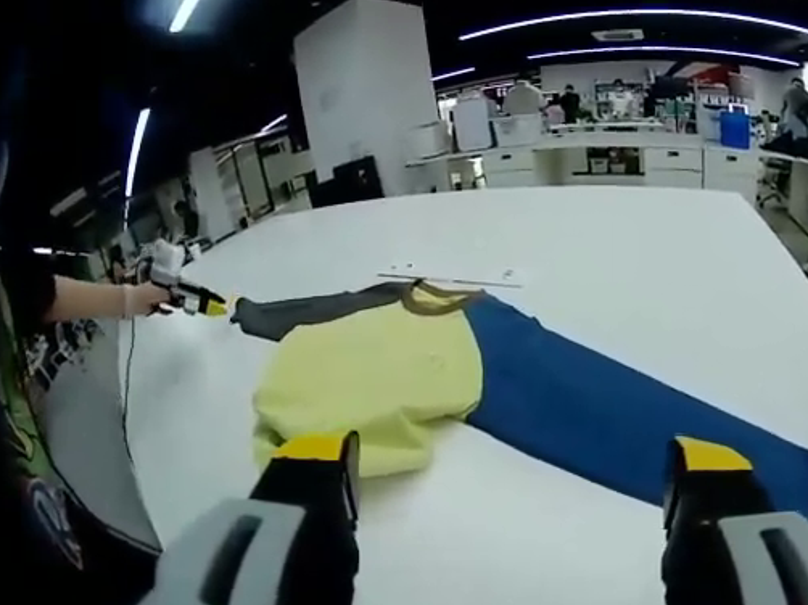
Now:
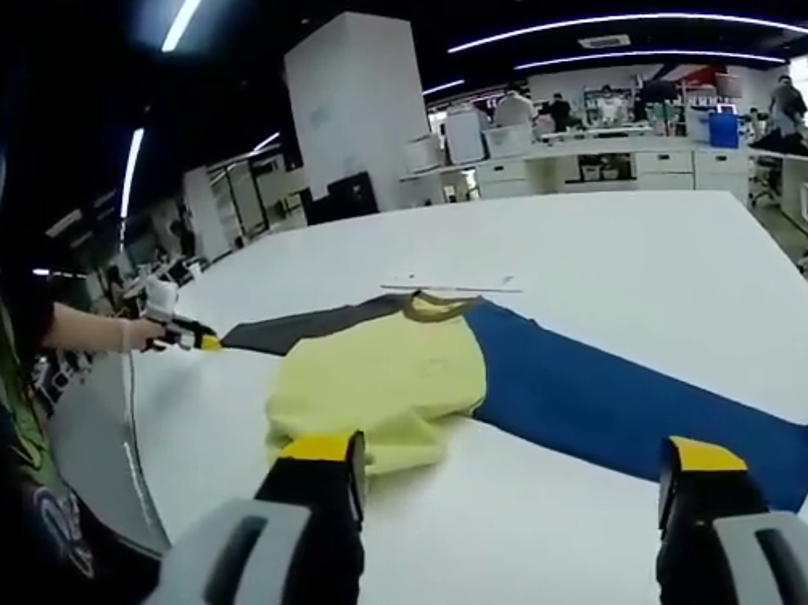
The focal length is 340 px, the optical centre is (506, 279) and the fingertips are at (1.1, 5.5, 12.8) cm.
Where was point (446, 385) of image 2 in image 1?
[441, 385]
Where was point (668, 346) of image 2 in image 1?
[669, 352]
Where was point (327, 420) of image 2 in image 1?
[319, 416]
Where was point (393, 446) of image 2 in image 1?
[380, 448]
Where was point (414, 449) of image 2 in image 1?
[400, 453]
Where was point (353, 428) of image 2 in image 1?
[347, 427]
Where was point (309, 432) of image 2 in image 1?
[302, 429]
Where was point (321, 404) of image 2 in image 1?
[313, 398]
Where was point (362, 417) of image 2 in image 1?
[354, 415]
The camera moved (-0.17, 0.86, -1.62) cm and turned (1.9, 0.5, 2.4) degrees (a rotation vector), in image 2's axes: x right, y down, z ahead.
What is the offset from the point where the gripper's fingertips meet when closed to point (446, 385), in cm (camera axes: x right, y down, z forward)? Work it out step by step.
Same point in image 1: (441, 385)
Lens distortion: small
With the camera's turn undone = (441, 385) rotated by (-1.9, -0.5, -2.4) degrees = (442, 400)
Parallax in y = 400 - 385 = 15 px
Pixels from centre = 400 - 279 = 121 px
Depth = (focal length * move down - pixels from centre * move ahead) / parallax = (340 * 0.86 - 121 * (-1.62)) / 15 = (292.4 - (-196.02)) / 15 = 488.42 / 15 = 32.6 cm
Right of the camera ~ -6.0 cm
Down from the camera ~ 10.6 cm
Offset = (right, down, depth) - fingertips = (-6.0, 10.6, 32.6) - (1.1, 5.5, 12.8) = (-7.1, 5.1, 19.8) cm
Between the fingers? no
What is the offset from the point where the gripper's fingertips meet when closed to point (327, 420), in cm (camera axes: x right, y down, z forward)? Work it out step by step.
Same point in image 1: (319, 416)
Lens distortion: too large to triangulate
Depth ~ 26.4 cm
Right of the camera ~ -16.6 cm
Down from the camera ~ 13.1 cm
Offset = (right, down, depth) - fingertips = (-16.6, 13.1, 26.4) - (1.1, 5.5, 12.8) = (-17.7, 7.6, 13.6) cm
Between the fingers? no
